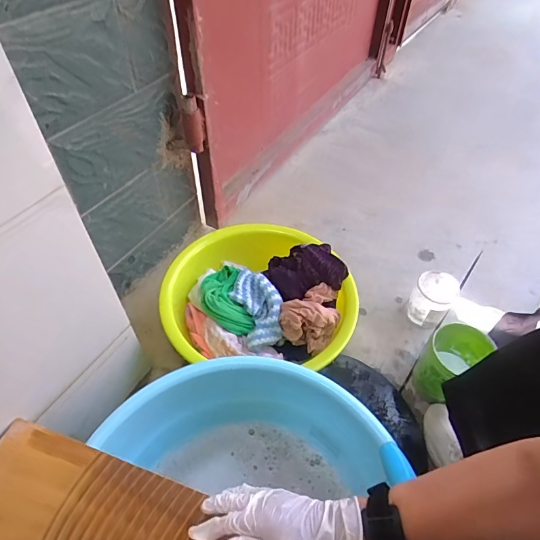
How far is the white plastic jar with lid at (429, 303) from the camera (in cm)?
84.3
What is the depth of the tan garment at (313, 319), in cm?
73.0
